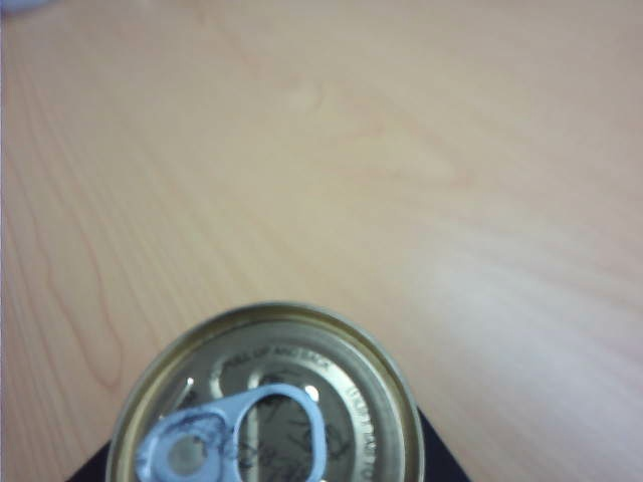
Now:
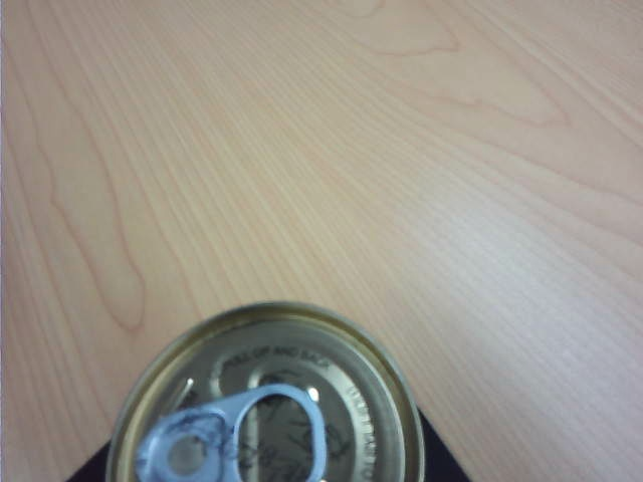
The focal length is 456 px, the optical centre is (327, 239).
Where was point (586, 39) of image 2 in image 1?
[488, 110]
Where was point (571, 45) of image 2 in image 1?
[475, 116]
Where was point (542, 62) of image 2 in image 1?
[451, 133]
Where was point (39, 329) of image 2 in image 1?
[34, 393]
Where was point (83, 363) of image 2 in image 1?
[70, 417]
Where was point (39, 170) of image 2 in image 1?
[38, 261]
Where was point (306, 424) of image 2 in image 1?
moved
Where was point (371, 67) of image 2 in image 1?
[312, 150]
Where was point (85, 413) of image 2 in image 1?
[71, 459]
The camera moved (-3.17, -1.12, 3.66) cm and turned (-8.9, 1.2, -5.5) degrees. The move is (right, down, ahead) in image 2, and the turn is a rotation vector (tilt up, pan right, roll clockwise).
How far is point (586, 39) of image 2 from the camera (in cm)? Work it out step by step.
Match in image 1: (488, 110)
Lens distortion: small
With the camera's turn undone = (488, 110) rotated by (8.9, -1.2, 5.5) degrees = (502, 48)
Parallax in x = 502 - 586 = -84 px
Pixels from centre = 502 - 327 = 175 px
Depth = (focal length * move right - pixels from centre * move ahead) / parallax = (456 * (-3.17) - 175 * 3.66) / (-84) = (-1445.52 - 640.5) / (-84) = -2086.02 / (-84) = 24.8 cm
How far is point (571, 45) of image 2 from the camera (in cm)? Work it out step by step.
Match in image 1: (475, 116)
Lens distortion: small
With the camera's turn undone = (475, 116) rotated by (8.9, -1.2, 5.5) degrees = (487, 53)
Parallax in x = 487 - 571 = -84 px
Pixels from centre = 487 - 327 = 160 px
Depth = (focal length * move right - pixels from centre * move ahead) / parallax = (456 * (-3.17) - 160 * 3.66) / (-84) = (-1445.52 - 585.6) / (-84) = -2031.12 / (-84) = 24.2 cm
